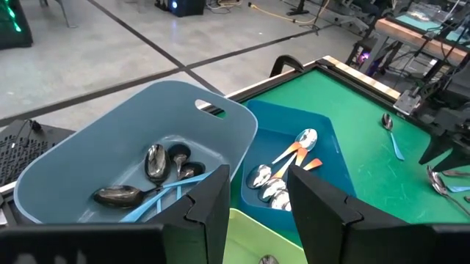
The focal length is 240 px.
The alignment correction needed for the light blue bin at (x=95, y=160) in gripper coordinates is 19.7 cm left and 8.4 cm down.
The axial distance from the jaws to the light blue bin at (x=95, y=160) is 18.3 cm.
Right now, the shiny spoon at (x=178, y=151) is 32.5 cm from the gripper tips.
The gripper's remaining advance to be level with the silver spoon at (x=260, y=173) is 28.8 cm.
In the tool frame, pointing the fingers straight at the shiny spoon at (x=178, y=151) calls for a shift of 11.3 cm left and 11.4 cm down.
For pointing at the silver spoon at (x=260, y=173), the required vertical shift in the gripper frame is down.
